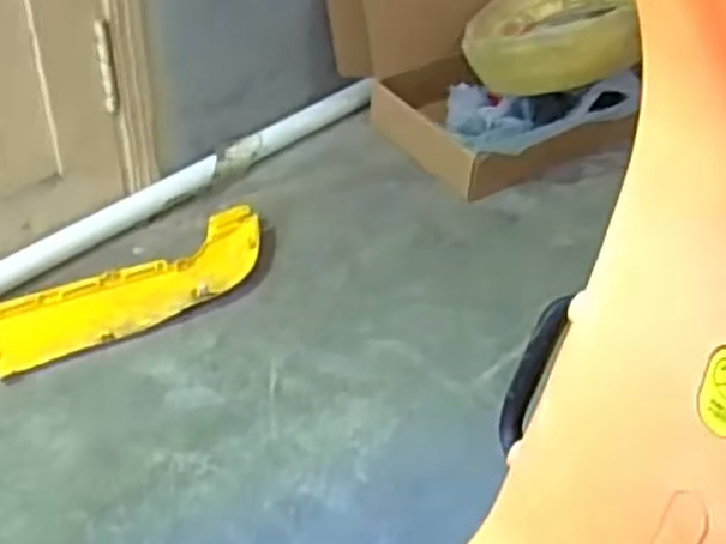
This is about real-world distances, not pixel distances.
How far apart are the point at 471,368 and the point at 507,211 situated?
36.4 cm

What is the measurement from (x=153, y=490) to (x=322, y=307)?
33.3 centimetres

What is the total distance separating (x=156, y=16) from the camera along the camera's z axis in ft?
3.928

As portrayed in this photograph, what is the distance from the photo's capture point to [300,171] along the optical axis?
1.367m

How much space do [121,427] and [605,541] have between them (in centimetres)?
61.9

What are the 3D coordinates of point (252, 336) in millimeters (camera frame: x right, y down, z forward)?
(-136, 79, 1145)

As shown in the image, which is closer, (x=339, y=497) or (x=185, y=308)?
(x=339, y=497)

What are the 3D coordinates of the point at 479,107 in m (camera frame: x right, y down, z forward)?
(0.178, -0.252, 1.437)

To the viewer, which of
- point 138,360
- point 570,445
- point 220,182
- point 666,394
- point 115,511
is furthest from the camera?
point 220,182

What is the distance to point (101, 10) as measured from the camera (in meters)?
1.136

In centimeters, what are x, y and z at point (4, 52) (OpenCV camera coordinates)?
(-41.7, -25.6, 106.7)

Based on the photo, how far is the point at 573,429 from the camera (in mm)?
603

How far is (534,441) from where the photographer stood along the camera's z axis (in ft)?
2.117

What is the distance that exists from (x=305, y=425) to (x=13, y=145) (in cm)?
49.7

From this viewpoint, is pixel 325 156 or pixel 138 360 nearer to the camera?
pixel 138 360

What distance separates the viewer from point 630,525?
55.9 cm

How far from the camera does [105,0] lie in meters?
1.129

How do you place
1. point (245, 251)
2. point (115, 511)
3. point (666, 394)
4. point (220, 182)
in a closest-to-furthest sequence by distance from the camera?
point (666, 394) → point (115, 511) → point (245, 251) → point (220, 182)

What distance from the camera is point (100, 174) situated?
1239 mm

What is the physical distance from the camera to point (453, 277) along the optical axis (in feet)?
4.033

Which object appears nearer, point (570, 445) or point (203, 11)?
point (570, 445)

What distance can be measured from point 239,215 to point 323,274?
0.147 m

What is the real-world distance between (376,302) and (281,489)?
1.016 feet
